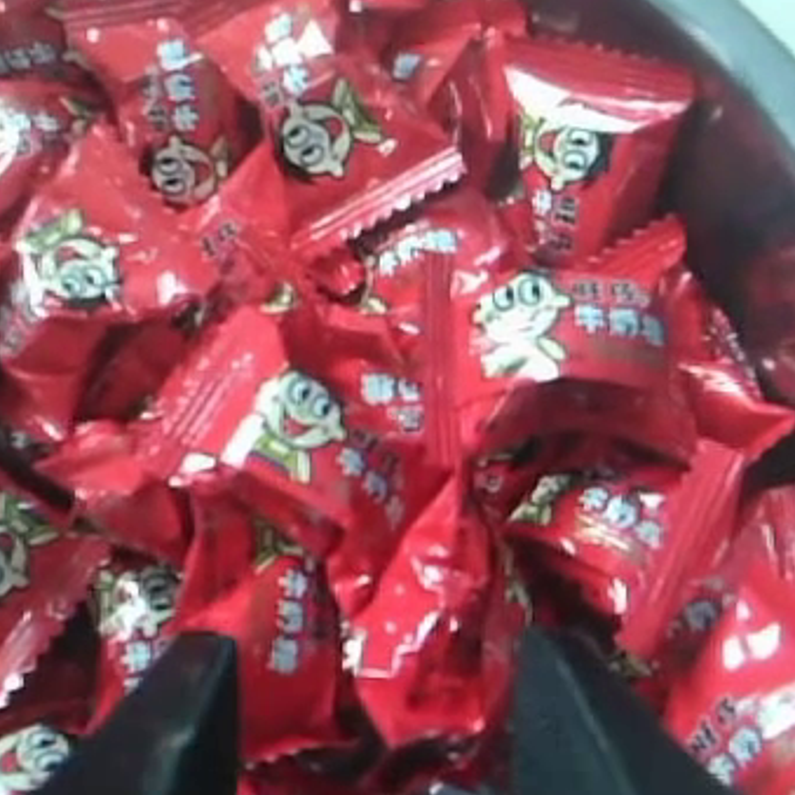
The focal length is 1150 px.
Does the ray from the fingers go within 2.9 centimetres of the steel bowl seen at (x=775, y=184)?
No
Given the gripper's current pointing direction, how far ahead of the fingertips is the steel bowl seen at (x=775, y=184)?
5.6 centimetres.
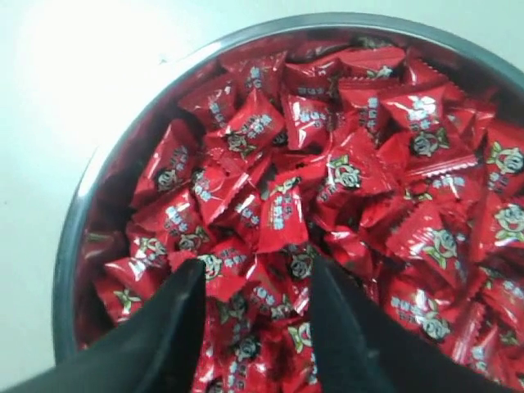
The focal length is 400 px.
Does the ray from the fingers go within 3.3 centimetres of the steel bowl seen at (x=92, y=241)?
No
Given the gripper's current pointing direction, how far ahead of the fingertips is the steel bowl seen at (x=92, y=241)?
5.6 centimetres.
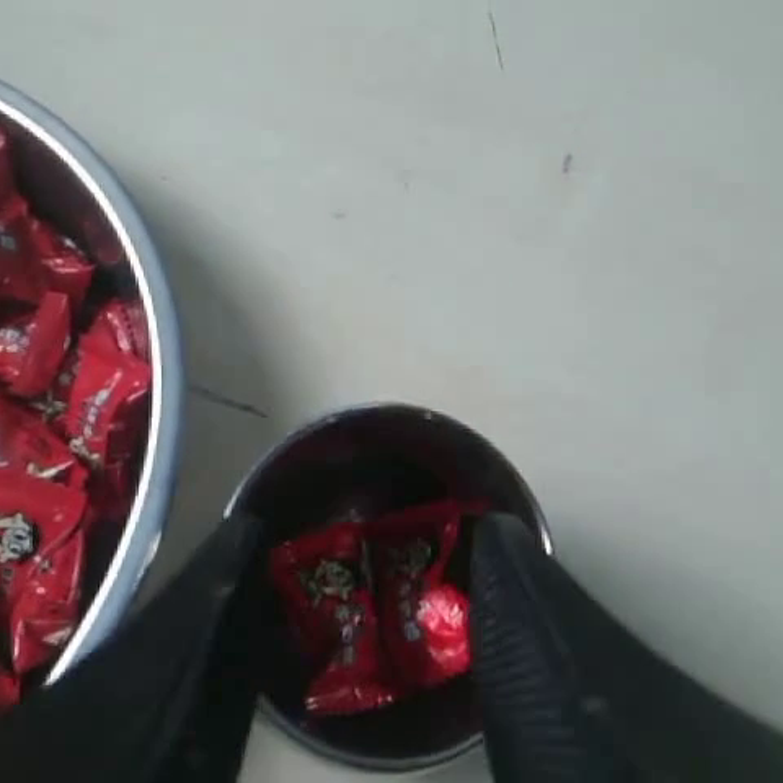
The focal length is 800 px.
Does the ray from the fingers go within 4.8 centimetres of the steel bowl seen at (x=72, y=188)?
No
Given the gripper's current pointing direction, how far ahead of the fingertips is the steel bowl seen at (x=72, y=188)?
13.5 centimetres.
